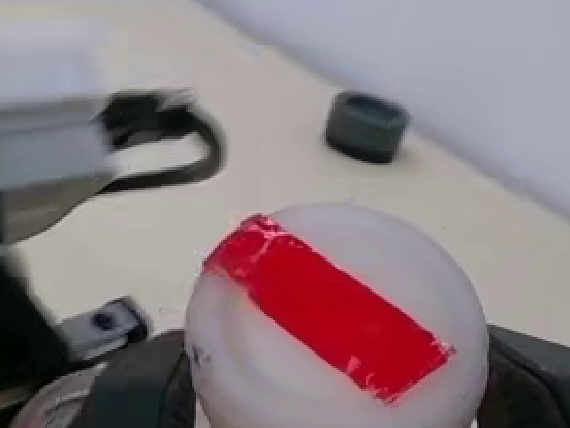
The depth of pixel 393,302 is 90 mm.
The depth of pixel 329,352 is 86 mm.
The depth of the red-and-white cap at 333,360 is 85 mm.
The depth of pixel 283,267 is 92 mm.
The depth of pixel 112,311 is 199 mm.
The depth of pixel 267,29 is 873 mm.
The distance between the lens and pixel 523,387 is 84 mm.
